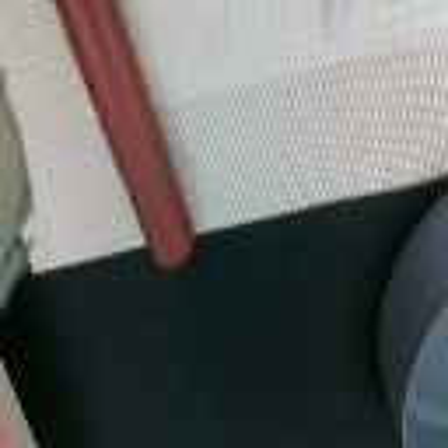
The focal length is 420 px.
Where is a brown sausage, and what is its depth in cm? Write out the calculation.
Position in the image: (96, 29)
Edges: (108, 137), (154, 120)
Apparent span = √((154 − 108)² + (137 − 120)²) = 49 px
Physical span ≈ 1.8 cm
Depth = focal length × physical span / apparent span = 420 × 1.8 / 49 = 15.4 cm
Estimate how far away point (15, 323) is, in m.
0.203
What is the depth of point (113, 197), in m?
0.188
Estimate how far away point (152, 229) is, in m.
0.173
